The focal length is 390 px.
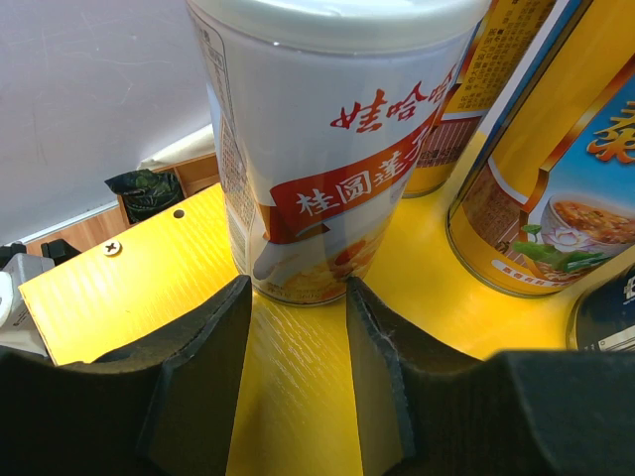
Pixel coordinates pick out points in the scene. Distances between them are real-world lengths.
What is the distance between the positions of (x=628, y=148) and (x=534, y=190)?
29 millimetres

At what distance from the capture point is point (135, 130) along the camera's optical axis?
58.2 centimetres

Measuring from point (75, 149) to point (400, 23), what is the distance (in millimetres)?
611

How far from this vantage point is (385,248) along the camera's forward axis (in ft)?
0.588

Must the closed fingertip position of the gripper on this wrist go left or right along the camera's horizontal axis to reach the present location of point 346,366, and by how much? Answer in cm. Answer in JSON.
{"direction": "right", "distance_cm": 1.9}

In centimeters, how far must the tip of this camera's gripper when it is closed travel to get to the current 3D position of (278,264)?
2.4

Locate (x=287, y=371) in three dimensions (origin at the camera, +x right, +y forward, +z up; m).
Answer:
(-0.010, 0.146, -0.051)

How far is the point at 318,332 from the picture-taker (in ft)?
0.508

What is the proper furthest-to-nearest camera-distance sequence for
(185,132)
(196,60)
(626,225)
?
(185,132) > (196,60) > (626,225)

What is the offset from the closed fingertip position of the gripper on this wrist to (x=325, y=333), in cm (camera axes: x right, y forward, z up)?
(1.1, 0.6, -2.0)

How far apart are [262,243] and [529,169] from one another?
9.1 cm

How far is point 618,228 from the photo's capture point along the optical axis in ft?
0.404

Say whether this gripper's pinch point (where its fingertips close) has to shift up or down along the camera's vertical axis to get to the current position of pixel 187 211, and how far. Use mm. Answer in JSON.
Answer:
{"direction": "up", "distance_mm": 31}

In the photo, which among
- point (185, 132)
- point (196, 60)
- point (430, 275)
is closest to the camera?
point (430, 275)

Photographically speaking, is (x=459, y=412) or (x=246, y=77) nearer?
(x=459, y=412)

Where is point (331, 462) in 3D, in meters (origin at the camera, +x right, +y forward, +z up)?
(0.006, 0.131, -0.078)

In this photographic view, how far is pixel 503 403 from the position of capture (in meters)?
0.033

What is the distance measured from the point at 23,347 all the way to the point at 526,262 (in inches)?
12.82

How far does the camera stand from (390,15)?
0.061 m

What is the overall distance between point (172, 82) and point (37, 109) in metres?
0.174

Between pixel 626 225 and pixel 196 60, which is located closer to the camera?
pixel 626 225

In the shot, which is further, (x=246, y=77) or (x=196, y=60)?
(x=196, y=60)

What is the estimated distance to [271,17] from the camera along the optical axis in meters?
0.061

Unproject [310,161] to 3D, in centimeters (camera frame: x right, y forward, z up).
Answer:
(-0.1, 8.6, 1.6)

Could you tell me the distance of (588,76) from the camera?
0.333 feet

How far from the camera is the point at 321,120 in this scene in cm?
7.6

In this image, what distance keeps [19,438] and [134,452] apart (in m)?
0.026
